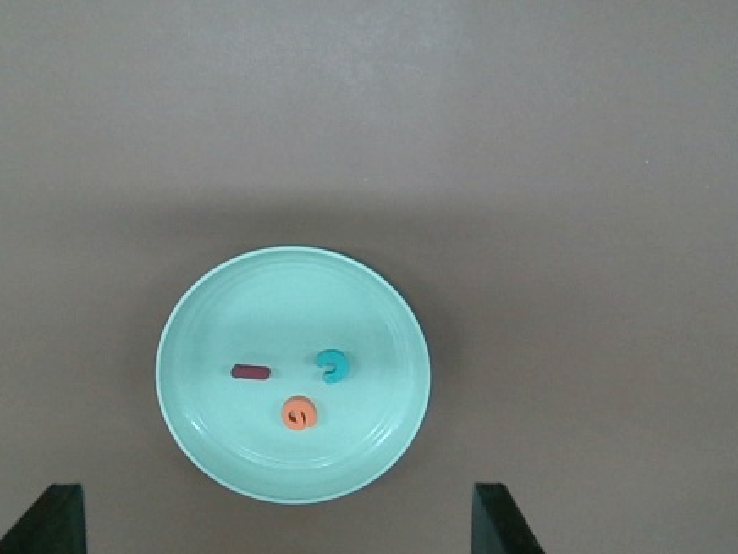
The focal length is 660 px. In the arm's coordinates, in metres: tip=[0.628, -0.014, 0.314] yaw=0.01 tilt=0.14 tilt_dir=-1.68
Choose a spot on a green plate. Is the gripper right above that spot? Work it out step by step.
Green plate: at (269, 309)
Where the gripper would land: (314, 235)
Offset right in the image: about -0.035 m
Offset up in the image: about -0.054 m
Image right, in the arm's axes = (cos(yaw), sin(yaw)) = (cos(0.01), sin(0.01)) = (1.000, 0.010)
Image up, in the arm's axes = (-sin(yaw), cos(yaw)) = (-0.010, 1.000)
Move = offset right * image right + offset up * image up = -0.035 * (1.000, 0.010) + (-0.054) * (-0.010, 1.000) = (-0.034, -0.054) m
New position = tip + move = (0.628, -0.014) + (-0.034, -0.054) = (0.594, -0.068) m
Length of the move = sqrt((-0.034)^2 + (-0.054)^2) = 0.064 m
Lined up (within 0.02 m)? 0.064 >= 0.02, so no
